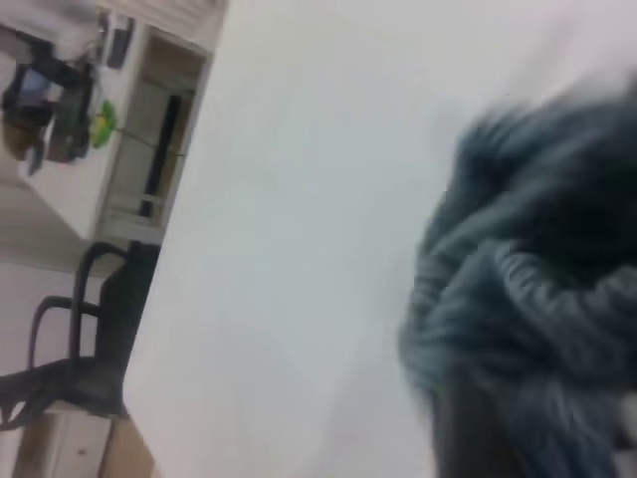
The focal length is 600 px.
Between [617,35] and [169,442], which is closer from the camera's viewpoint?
[617,35]

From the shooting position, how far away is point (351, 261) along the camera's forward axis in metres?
0.412

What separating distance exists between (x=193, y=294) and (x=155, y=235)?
968 mm

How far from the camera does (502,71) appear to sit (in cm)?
33.7

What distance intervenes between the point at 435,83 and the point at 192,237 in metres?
0.342

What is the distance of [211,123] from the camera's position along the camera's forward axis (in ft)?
2.134

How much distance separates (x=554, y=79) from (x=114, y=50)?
1375mm

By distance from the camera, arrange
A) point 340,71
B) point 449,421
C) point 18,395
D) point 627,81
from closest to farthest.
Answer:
point 449,421
point 627,81
point 340,71
point 18,395

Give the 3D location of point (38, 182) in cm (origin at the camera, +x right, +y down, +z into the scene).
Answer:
(-93.6, -21.2, 207.5)

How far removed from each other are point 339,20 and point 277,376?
0.283 m

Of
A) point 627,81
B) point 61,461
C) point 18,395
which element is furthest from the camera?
point 61,461

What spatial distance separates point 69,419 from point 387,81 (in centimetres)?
309.6

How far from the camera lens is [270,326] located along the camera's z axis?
0.482 m

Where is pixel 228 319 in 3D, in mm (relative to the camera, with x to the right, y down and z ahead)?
(-76, 66, 540)

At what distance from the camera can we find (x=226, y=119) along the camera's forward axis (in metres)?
0.621

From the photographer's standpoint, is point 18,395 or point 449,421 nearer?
point 449,421

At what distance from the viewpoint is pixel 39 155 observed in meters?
2.127

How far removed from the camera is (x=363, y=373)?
1.256ft

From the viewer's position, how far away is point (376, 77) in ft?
1.404

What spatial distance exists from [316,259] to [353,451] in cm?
13.9

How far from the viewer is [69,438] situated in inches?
121.12

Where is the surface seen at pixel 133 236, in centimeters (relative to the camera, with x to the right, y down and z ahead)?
(-44.7, -2.1, 150.8)

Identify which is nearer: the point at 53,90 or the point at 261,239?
the point at 261,239
